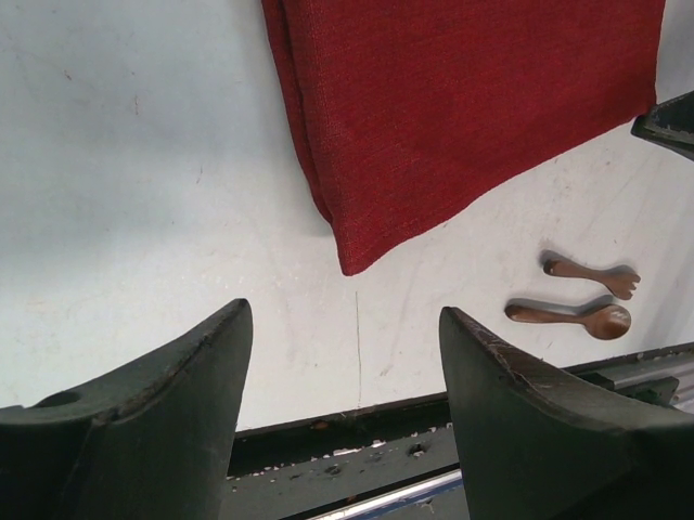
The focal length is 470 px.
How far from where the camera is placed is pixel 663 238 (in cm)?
40.9

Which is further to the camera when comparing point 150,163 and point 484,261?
point 484,261

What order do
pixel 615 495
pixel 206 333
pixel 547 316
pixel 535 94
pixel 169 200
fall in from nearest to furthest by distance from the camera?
1. pixel 615 495
2. pixel 206 333
3. pixel 169 200
4. pixel 535 94
5. pixel 547 316

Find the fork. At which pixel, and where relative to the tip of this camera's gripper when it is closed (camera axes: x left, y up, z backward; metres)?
(592, 274), offset (-0.187, 0.007, -0.202)

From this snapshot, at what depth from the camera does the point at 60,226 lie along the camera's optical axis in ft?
0.492

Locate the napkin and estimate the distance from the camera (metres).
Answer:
[462, 108], 0.217 metres

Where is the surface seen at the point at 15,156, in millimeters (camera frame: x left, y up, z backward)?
(98, 31, -137)

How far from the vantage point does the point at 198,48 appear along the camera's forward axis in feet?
0.502

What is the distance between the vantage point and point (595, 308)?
1.231 ft

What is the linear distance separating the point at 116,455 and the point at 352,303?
0.174 metres

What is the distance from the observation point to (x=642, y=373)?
49.7 cm

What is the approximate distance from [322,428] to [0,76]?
0.223 meters

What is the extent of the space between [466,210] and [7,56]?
8.06 inches

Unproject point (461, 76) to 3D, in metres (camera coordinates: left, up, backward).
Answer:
(-0.052, 0.083, -0.210)

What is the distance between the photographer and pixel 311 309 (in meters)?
0.220

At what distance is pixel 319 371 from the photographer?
0.777ft

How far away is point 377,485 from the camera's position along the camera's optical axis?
30.1cm

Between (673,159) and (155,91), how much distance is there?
386 millimetres

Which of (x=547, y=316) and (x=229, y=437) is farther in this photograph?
(x=547, y=316)
